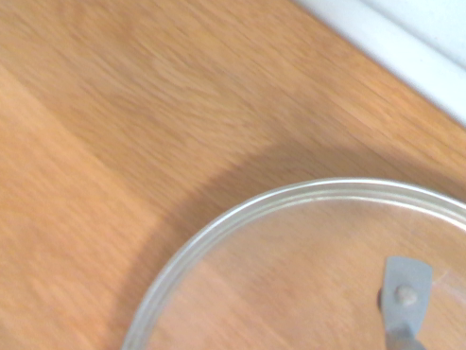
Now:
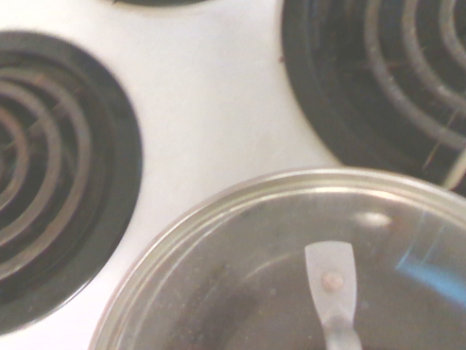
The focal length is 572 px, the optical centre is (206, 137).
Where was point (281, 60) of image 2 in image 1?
out of view
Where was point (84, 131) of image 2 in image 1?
out of view
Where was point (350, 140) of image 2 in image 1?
out of view
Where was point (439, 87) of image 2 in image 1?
out of view
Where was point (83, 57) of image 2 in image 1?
out of view
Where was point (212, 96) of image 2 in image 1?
out of view
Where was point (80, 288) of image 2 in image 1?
out of view
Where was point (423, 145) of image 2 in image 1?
out of view
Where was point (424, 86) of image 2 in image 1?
out of view
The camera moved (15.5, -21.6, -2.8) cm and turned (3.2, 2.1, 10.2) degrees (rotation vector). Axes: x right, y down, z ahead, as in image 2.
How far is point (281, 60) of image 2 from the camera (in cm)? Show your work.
Match in image 1: out of view, so can't triangulate
Estimated depth ≈ 33.3 cm
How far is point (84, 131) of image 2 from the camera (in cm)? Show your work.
Match in image 1: out of view, so can't triangulate
Estimated depth ≈ 32.5 cm
